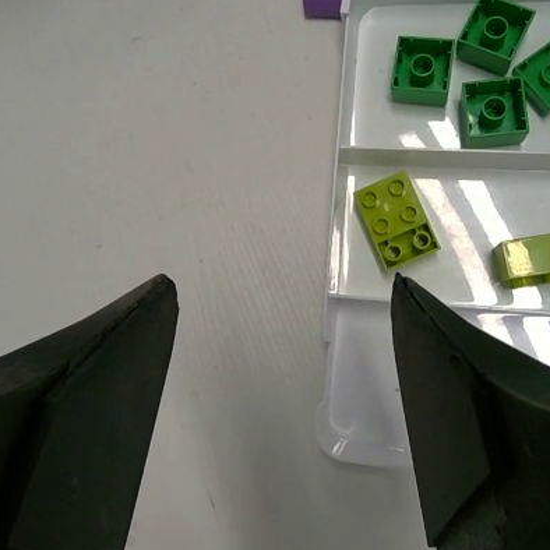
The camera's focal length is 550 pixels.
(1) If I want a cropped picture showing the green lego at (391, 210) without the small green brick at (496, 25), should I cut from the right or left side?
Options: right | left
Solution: right
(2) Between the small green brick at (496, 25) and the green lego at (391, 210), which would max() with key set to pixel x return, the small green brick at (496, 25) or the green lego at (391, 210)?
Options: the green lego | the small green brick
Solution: the small green brick
